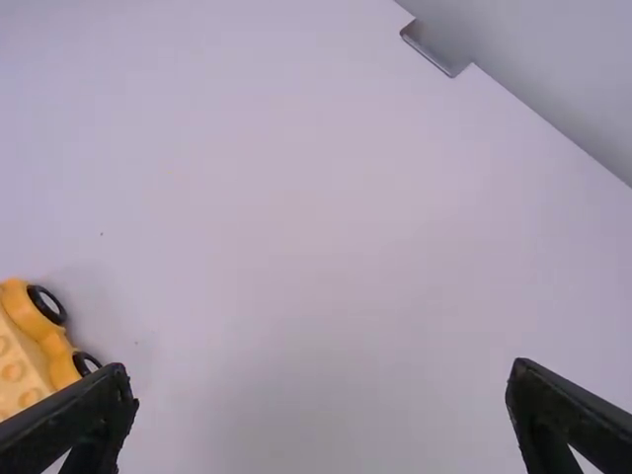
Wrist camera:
Prompt: Along the viewing direction, how far away is the yellow car at <30, 354> in m?
Response: 0.191

Prompt: The point at <183, 267> vs the point at <149, 39>, which is nearer the lens?
Response: point at <183, 267>

Prompt: Tell me how far into the scene the point at <411, 183> sits, measured from the camera. (Unit: m)
Response: 0.294

Prompt: How far does the camera sit from the point at <58, 243> in m?
Response: 0.245

Prompt: Give me the range from the camera to the point at <537, 287>. (Unit: m)
Response: 0.278

Prompt: what depth is the point at <234, 275> at
(Unit: m)
Response: 0.253

Prompt: Quick sanity check: the point at <238, 323> more than 0.1 metres out from the camera? Answer yes or no.
Response: Yes.

Prompt: how far the point at <149, 39> from the point at <537, 287>
(Unit: m)
Response: 0.353

